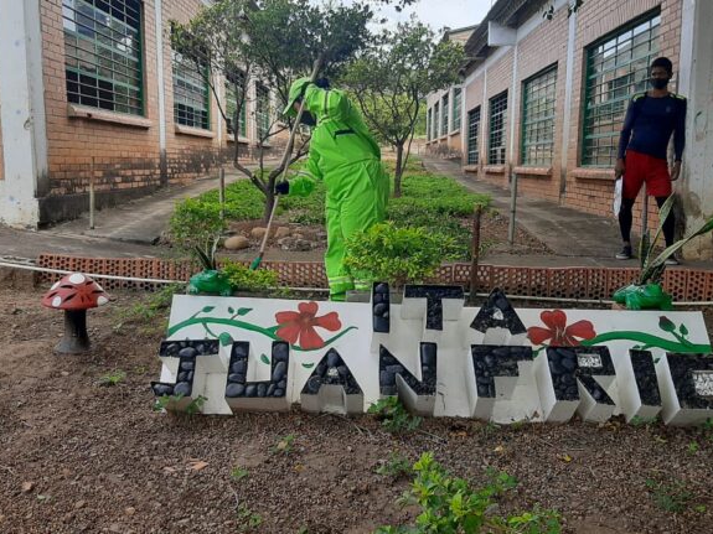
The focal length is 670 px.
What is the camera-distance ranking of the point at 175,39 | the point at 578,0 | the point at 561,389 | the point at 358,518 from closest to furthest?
the point at 358,518 → the point at 561,389 → the point at 578,0 → the point at 175,39

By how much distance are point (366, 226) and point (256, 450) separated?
1.90 metres

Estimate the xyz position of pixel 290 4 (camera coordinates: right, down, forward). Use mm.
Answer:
(-741, -2954, 7545)

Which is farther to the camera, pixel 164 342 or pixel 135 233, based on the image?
pixel 135 233

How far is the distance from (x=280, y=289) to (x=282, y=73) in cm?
510

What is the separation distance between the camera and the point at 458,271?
512 centimetres

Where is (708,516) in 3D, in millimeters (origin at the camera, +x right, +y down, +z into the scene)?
(1134, 805, 2265)

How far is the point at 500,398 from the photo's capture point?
291 cm

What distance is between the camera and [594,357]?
2.93 metres

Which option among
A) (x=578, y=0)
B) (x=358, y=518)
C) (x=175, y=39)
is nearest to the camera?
(x=358, y=518)

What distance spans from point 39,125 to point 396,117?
6.65 metres

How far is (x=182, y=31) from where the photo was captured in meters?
8.81

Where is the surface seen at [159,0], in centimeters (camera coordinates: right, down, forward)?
(-340, -459, 1141)

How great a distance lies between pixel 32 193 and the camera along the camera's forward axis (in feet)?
23.8

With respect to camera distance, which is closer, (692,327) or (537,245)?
(692,327)

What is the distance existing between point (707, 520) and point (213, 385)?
1.92 meters

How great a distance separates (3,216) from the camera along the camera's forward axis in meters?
7.31

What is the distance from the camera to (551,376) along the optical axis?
2886 millimetres

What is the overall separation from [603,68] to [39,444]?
29.0 ft

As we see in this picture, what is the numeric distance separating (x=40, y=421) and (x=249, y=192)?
901 cm

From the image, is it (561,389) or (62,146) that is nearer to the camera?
(561,389)

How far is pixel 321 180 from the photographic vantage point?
4.27 metres

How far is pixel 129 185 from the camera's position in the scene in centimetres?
1003
